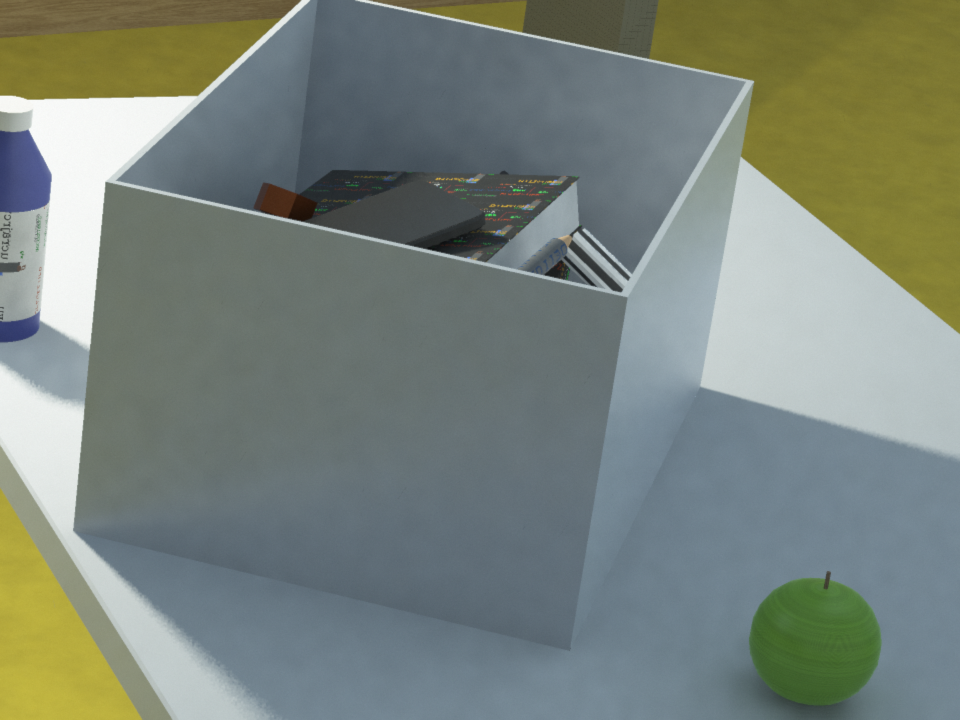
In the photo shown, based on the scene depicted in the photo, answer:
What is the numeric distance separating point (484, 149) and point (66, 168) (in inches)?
15.32

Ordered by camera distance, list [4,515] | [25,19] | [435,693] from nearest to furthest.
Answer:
[435,693] → [4,515] → [25,19]

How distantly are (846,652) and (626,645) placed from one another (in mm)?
138

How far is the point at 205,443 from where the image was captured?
1.883 metres

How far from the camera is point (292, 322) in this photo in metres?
1.841

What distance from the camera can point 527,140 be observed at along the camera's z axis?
2193mm

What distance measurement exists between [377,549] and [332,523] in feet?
0.097

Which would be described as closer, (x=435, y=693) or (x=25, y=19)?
(x=435, y=693)

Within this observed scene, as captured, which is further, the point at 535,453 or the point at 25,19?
the point at 25,19

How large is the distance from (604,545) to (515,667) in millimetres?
111

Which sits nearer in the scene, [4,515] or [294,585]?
[294,585]

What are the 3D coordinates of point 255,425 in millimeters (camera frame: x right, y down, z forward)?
(-127, 37, 1871)

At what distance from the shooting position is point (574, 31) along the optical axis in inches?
187.93

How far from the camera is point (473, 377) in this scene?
5.990 feet

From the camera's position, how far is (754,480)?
2.111 metres

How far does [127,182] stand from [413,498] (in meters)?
0.240

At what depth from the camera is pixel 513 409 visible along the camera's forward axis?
5.994ft

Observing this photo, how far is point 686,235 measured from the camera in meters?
1.976

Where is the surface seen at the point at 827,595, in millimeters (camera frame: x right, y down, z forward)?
(193, 130, 1831)

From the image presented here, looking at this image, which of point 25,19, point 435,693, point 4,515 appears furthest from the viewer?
point 25,19

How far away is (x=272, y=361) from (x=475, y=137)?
1.299 feet

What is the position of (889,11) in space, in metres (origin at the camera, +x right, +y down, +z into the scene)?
(0.721, -0.614, 5.819)

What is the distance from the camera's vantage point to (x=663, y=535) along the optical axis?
2.023 m
